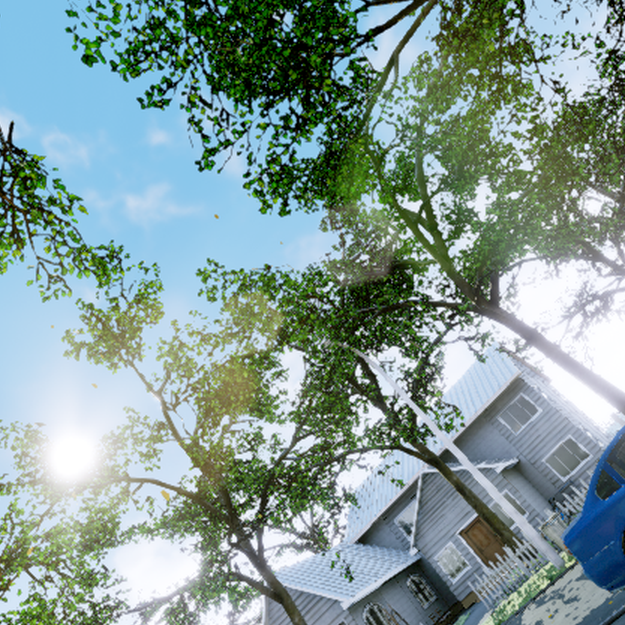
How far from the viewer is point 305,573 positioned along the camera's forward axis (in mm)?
25537

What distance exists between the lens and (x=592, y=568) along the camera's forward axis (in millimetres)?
6013

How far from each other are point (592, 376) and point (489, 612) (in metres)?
9.27

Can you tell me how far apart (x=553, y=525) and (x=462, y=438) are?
15.1m

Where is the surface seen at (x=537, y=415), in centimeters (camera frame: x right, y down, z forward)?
(1198, 542, 2658)

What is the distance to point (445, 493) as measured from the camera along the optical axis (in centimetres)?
2572

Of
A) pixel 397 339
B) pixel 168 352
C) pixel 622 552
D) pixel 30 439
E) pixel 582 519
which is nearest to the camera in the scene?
pixel 622 552

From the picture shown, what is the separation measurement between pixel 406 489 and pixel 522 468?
6674mm

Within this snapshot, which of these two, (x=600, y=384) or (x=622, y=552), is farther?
(x=600, y=384)

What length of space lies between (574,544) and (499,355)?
25.7 metres

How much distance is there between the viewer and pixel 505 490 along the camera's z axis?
2416 cm

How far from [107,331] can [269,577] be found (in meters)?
11.8

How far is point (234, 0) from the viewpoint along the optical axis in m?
5.54

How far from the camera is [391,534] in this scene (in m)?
30.1

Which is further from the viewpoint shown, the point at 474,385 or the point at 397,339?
the point at 474,385

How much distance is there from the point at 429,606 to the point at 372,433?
44.9 ft

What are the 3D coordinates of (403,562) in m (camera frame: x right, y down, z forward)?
(4.92, 13.62, 27.33)

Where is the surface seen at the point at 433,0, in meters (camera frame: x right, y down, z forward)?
(2.34, -6.10, 9.13)

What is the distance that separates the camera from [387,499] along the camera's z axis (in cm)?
3024

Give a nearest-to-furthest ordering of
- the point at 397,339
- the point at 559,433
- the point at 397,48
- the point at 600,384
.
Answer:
the point at 397,48 < the point at 600,384 < the point at 397,339 < the point at 559,433

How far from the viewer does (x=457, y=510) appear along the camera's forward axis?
2527cm

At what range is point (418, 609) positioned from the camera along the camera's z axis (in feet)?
84.6

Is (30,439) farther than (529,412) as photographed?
No
